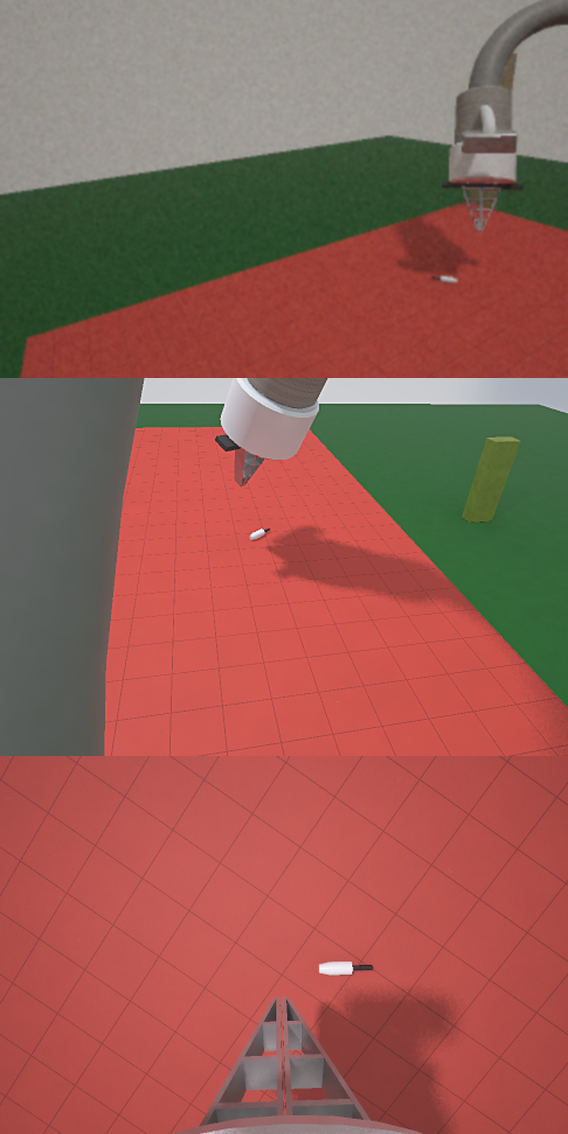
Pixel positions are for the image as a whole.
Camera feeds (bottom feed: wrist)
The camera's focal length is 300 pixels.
Right now, the plug is 8.6 cm from the gripper tips.
